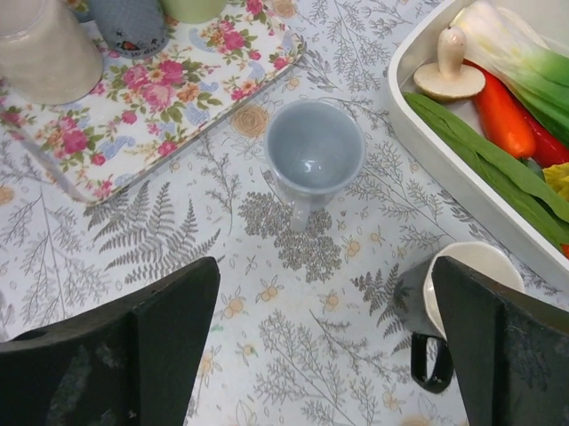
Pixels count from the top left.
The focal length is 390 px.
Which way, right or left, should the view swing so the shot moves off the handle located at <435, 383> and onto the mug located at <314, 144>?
Left.

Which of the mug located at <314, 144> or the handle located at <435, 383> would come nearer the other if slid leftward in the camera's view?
The handle.

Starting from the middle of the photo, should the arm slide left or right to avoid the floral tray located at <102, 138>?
Right.

